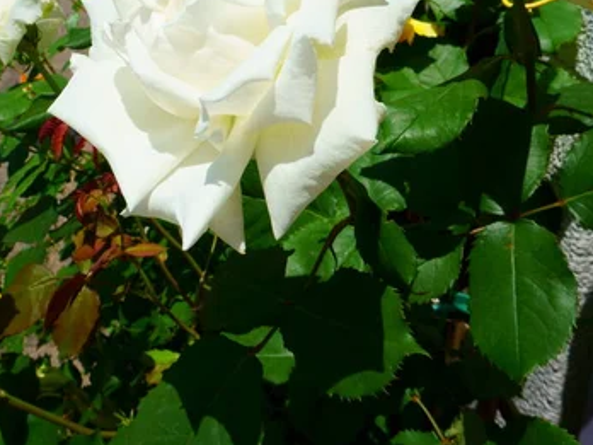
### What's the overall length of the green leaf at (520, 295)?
53 millimeters

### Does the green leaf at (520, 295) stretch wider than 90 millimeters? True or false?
False

